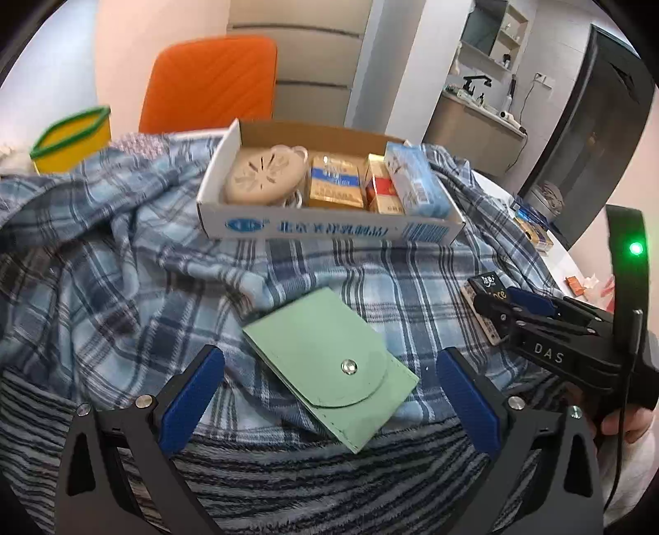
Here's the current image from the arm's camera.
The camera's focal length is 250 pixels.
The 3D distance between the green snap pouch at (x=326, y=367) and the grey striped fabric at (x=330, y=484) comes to 0.07 m.
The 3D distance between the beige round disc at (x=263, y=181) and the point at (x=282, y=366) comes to 0.16 m.
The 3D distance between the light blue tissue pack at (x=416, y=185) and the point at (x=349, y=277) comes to 0.10 m.
